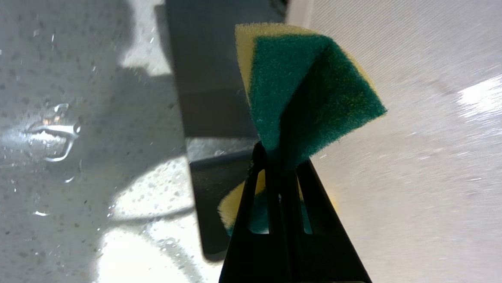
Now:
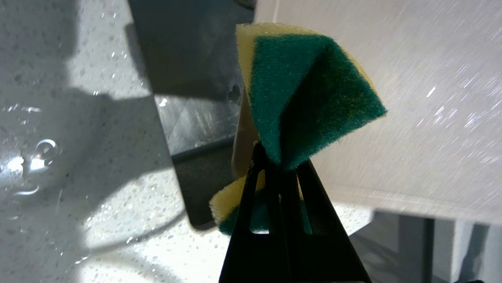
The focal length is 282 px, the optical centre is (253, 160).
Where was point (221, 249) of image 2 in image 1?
hidden
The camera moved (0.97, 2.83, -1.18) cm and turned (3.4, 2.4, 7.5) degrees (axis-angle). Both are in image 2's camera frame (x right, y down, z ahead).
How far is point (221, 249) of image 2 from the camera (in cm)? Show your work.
Match in image 1: hidden, so can't triangulate
Estimated depth ≈ 27.7 cm
